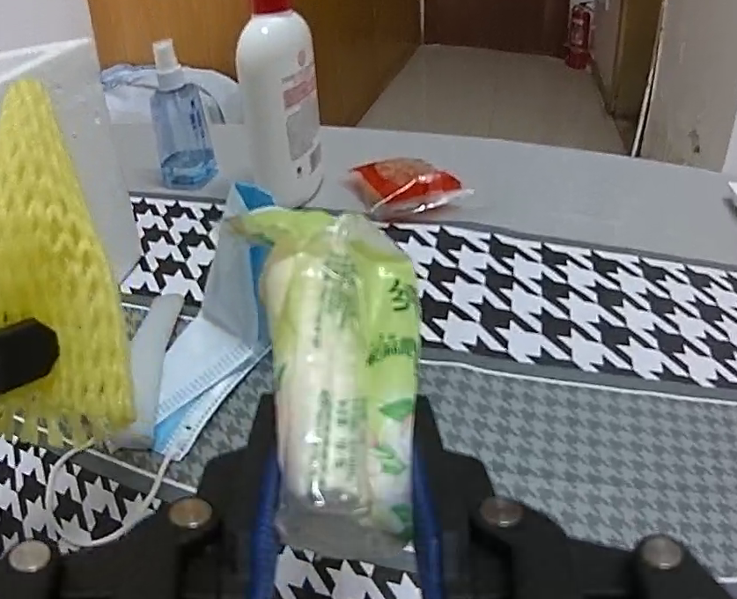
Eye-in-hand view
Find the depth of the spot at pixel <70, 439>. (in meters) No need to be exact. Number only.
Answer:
0.16
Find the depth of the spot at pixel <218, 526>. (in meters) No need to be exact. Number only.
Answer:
0.08
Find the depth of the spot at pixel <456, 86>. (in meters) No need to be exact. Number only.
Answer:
2.84
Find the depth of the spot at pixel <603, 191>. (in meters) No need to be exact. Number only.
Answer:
0.41
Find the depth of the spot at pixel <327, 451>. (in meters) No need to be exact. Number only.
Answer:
0.09
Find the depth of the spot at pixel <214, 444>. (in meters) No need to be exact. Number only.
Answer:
0.24
